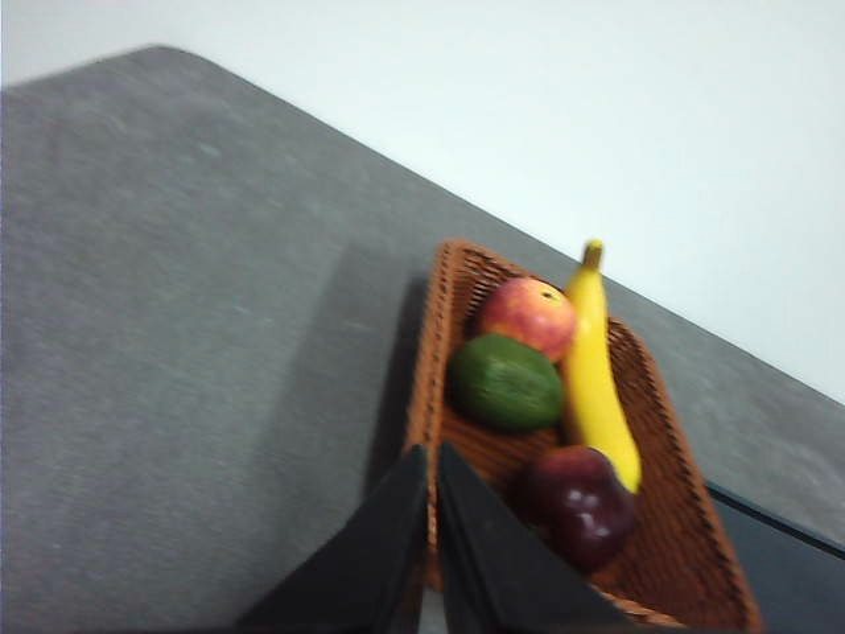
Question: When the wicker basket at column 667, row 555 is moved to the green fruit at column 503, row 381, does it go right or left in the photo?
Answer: left

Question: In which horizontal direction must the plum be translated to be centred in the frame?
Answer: left

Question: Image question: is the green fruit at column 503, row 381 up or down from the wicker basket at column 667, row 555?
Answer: up

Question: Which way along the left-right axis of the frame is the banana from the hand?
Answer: right

